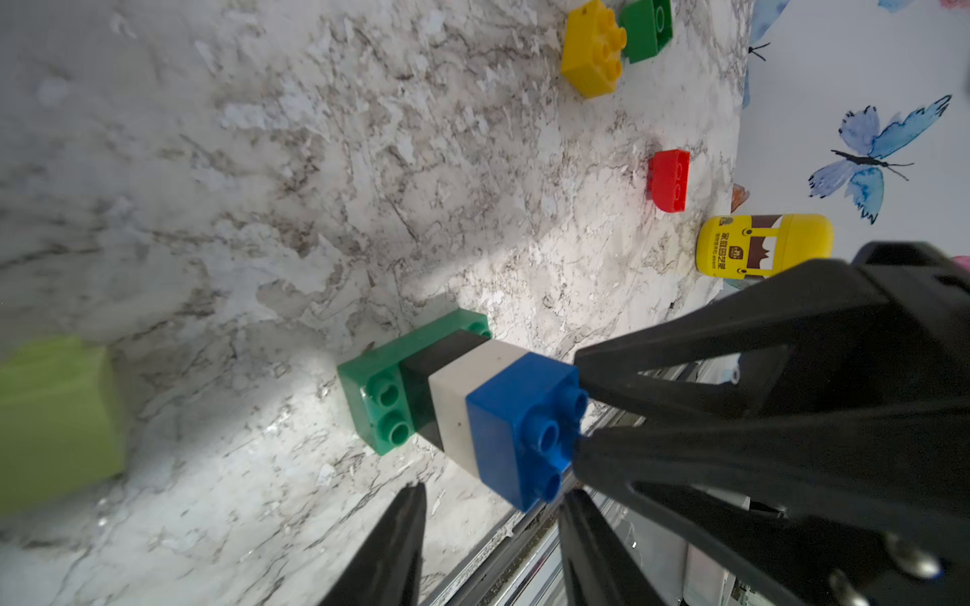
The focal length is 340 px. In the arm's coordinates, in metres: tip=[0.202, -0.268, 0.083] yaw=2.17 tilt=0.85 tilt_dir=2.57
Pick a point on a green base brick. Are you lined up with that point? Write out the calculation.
Green base brick: at (377, 377)
Where the gripper would land if it went straight down: (398, 437)
Offset right in the picture ≈ -0.006 m
Offset up in the picture ≈ 0.023 m
Picture right, in the arm's axes = (cos(yaw), sin(yaw)) = (cos(2.17), sin(2.17)) = (-0.564, 0.826)
Picture up, in the arm's axes = (-sin(yaw), cos(yaw)) = (-0.826, -0.564)
Move = offset right × picture right + offset up × picture up = -0.006 × (-0.564, 0.826) + 0.023 × (-0.826, -0.564) = (-0.016, -0.018) m
Goal = tip + move = (0.202, -0.268) + (-0.016, -0.018) = (0.186, -0.286) m
Distance to move = √((-0.016)² + (-0.018)²) = 0.024 m
Lined up (within 0.02 m)? 0.024 ≥ 0.02, so no
